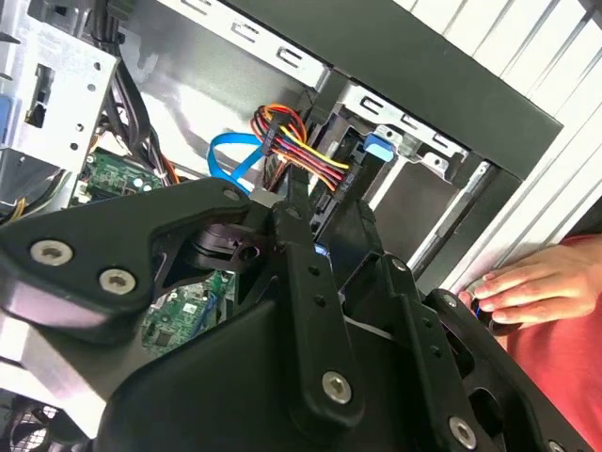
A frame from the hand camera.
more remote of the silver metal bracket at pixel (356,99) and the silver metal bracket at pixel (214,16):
the silver metal bracket at pixel (356,99)
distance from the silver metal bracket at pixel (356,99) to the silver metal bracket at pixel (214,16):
7.5 centimetres
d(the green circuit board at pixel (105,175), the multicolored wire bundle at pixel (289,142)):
21.1 centimetres
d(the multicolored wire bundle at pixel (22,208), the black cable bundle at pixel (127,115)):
17.4 centimetres
